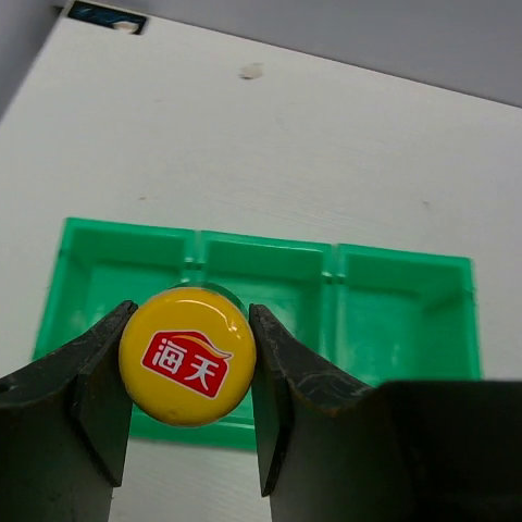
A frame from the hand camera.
Input: Which is farther from the spot the photo was taken from, the yellow cap or the green tray?
Output: The green tray
Input: Hey, how wide's the yellow cap?
Output: Approximately 3 centimetres
Input: what is distance between the yellow cap at (188, 343) and the green tray at (388, 314)
Output: Approximately 38 centimetres
